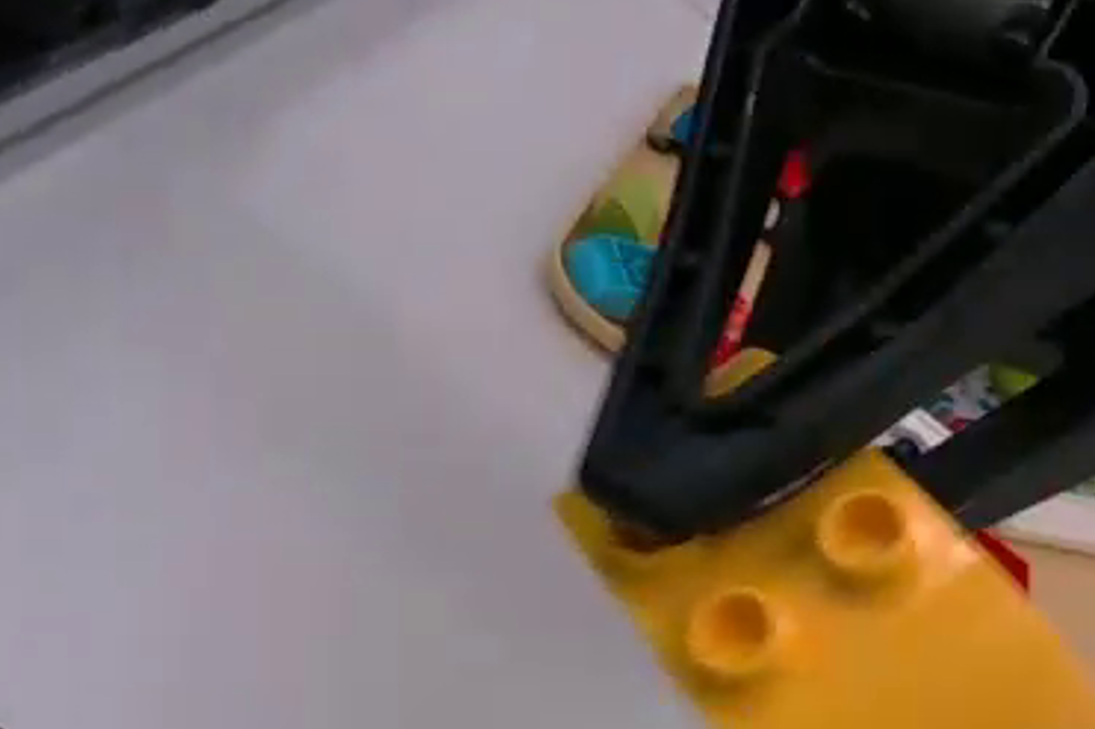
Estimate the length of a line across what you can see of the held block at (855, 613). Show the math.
Actual span ≈ 3.1 cm
Edge pixels: (708, 726), (964, 531)
Apparent span = √((964 − 708)² + (726 − 531)²) = 322 px
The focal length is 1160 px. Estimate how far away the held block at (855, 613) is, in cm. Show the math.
Distance from the camera = focal length × actual span / apparent span = 1160 × 3.1 / 322 = 11.2 cm
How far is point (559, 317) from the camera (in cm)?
50.0
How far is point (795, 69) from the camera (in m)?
0.146
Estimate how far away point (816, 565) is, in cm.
11.5
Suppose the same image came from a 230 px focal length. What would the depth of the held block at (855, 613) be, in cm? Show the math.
Distance from the camera = focal length × actual span / apparent span = 230 × 3.1 / 322 = 2.2 cm
